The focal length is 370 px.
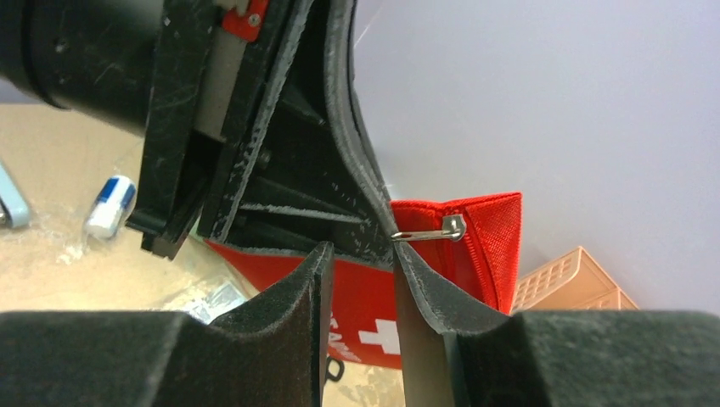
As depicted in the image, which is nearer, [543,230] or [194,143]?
[194,143]

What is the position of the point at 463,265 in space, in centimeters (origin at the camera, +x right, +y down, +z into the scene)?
(4.0, 2.3, 15.3)

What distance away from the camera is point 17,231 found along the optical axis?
397 millimetres

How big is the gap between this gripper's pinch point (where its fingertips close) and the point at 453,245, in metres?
0.04

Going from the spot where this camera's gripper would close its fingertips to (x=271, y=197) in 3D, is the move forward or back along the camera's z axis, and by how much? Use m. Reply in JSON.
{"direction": "back", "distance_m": 0.019}

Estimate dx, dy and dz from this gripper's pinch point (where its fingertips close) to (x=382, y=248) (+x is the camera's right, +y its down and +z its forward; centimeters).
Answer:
(0.8, 0.1, 0.3)

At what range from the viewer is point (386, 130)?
81.3 cm

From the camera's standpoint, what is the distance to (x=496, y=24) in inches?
24.56

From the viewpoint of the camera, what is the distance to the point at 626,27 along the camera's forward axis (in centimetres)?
51.5

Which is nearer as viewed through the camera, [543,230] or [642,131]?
[642,131]

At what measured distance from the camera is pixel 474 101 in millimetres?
674

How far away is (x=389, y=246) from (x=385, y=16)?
2.411 ft

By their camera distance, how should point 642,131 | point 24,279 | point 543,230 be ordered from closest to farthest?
point 24,279 → point 642,131 → point 543,230

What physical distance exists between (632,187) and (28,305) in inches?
30.33

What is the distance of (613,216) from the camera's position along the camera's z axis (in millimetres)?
568

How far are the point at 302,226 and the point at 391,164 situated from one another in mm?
690

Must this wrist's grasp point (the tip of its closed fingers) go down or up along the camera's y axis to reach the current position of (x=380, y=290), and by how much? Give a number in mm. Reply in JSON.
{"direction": "down", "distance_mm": 24}

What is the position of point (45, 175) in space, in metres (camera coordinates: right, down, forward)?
(-0.393, -0.041, 0.446)

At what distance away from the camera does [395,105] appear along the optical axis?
2.577ft

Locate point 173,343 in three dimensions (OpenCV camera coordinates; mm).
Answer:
(-18, 12, 33)

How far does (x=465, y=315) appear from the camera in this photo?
7.5cm

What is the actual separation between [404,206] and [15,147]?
0.54 m

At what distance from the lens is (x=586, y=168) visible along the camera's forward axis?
0.58 metres

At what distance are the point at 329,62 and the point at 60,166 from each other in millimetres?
531

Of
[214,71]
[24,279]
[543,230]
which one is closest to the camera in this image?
[214,71]

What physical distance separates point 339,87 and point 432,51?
0.68 metres

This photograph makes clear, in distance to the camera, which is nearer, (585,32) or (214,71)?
(214,71)
